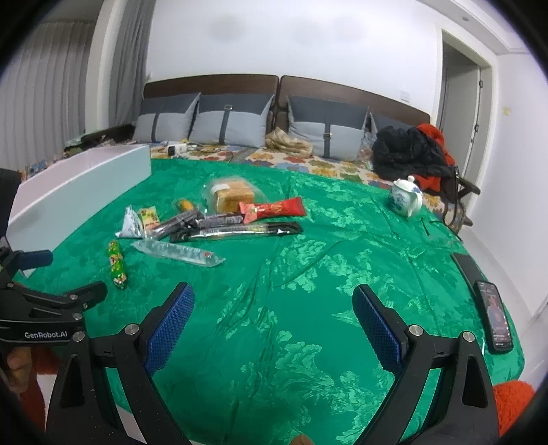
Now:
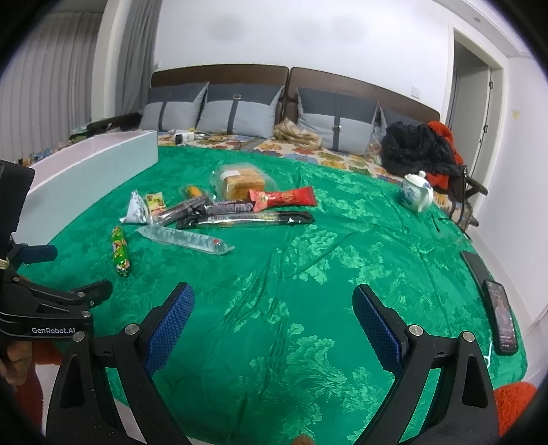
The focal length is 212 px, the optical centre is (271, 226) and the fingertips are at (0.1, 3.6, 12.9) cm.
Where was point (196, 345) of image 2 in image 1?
[190, 351]
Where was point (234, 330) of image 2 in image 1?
[226, 338]
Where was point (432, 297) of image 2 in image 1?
[420, 300]
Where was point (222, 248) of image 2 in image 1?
[213, 260]
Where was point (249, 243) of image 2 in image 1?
[239, 254]
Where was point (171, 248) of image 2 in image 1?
[165, 261]
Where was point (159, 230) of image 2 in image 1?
[153, 244]
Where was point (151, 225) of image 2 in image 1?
[146, 239]
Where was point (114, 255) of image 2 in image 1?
[111, 268]
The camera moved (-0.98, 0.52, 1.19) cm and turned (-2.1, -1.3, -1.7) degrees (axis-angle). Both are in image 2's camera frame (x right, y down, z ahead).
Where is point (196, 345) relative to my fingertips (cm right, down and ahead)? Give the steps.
In image 1: (190, 351)
Lens distortion: too large to triangulate
Depth ≈ 16.2 cm
Right of the camera ≈ -6.8 cm
Down from the camera ≈ 10.8 cm
Offset = (right, down, depth) − fingertips = (-6.8, 10.8, 16.2) − (0.1, 3.6, 12.9) = (-6.9, 7.2, 3.3) cm
If I closed now, would that point be between the fingertips? no
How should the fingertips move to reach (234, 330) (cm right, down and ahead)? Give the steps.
In image 1: (226, 338)
Lens distortion: too large to triangulate
Depth ≈ 18.2 cm
Right of the camera ≈ -3.5 cm
Down from the camera ≈ 9.8 cm
Offset = (right, down, depth) − fingertips = (-3.5, 9.8, 18.2) − (0.1, 3.6, 12.9) = (-3.6, 6.2, 5.3) cm
If I closed now, would that point be between the fingertips? no
